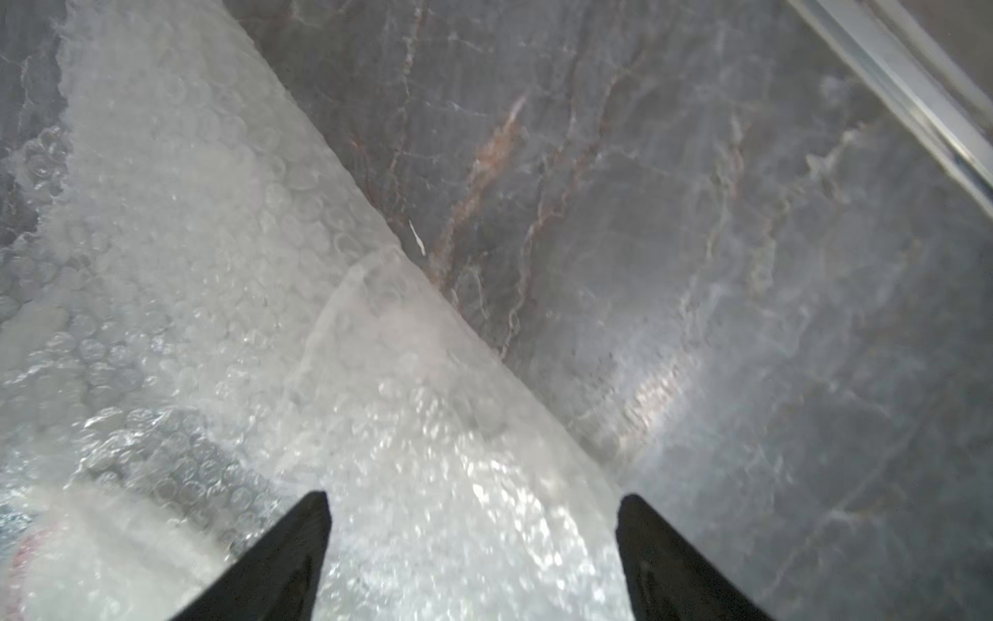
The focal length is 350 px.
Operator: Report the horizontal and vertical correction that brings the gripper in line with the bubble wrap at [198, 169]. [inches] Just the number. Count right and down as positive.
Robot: [-5.2, -2.8]
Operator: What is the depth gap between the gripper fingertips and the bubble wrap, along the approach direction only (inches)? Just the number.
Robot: 4.1
